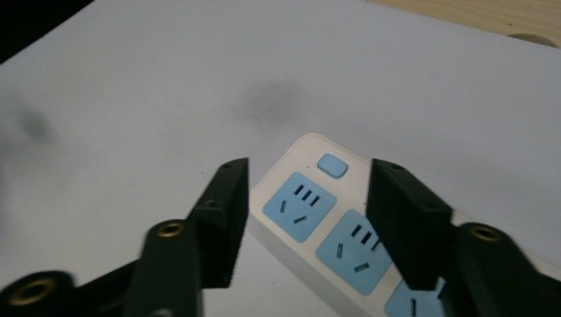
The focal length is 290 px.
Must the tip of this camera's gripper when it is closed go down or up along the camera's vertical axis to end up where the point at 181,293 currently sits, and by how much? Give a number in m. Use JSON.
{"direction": "down", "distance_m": 0.017}

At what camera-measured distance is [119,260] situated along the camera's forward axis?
0.22 m

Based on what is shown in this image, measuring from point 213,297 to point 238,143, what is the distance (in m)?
0.12

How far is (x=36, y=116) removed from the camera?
13.41 inches

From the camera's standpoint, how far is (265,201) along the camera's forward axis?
0.589 feet

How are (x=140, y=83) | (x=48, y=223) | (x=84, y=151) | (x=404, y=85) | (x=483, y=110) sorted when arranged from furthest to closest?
(x=140, y=83) > (x=84, y=151) > (x=48, y=223) > (x=404, y=85) > (x=483, y=110)

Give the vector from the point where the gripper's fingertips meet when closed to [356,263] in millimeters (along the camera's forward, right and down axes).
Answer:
(36, 31, 48)

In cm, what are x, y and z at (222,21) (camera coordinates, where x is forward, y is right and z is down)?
(34.1, -6.8, -16.3)

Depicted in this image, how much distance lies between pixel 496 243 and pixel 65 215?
305 millimetres

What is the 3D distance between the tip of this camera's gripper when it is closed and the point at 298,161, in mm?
76

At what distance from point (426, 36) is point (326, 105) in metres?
0.11

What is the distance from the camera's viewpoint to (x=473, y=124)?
0.20 meters

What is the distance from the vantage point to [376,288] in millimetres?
141

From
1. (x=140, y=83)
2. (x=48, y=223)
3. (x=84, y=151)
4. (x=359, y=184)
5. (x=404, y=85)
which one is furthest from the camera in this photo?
(x=140, y=83)

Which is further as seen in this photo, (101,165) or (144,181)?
(101,165)

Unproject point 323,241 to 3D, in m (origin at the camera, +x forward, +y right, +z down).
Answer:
(0.158, 0.024, 0.046)

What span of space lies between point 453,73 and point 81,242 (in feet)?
1.08

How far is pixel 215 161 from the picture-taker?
24.0 centimetres

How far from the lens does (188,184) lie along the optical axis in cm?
23.6

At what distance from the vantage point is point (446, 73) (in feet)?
0.75

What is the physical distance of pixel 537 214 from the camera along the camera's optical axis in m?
0.17

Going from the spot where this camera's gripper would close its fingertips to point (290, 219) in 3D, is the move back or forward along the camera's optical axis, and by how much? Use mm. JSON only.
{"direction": "forward", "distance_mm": 57}

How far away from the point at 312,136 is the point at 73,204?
224mm

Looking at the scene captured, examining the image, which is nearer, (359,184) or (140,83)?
(359,184)

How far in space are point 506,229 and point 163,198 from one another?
0.777 feet

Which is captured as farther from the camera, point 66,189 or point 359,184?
point 66,189

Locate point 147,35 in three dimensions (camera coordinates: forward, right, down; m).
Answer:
(0.370, -0.171, -0.160)
